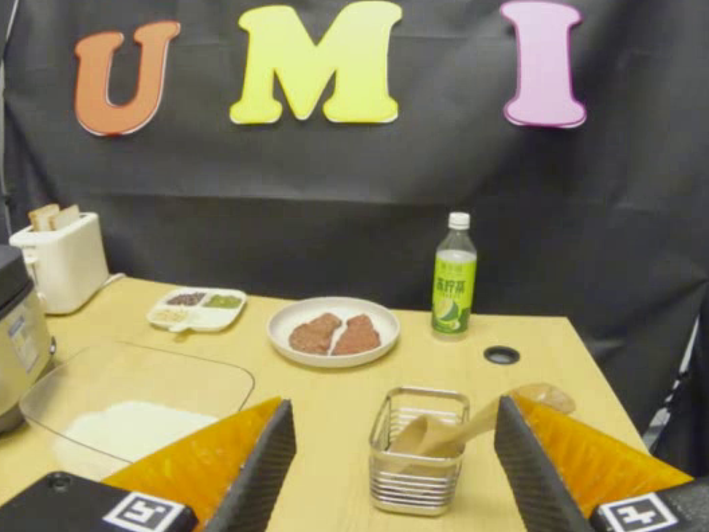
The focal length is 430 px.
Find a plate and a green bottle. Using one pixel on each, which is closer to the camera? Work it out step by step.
Plate: pixel (345, 306), depth: about 73.0 cm
Green bottle: pixel (453, 266), depth: about 63.3 cm
Depths: 63.3 < 73.0
Closer: green bottle
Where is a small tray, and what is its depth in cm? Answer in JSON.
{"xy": [203, 317], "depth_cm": 67.1}
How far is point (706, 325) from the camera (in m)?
0.769
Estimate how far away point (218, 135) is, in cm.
85.8
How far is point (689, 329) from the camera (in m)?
0.837
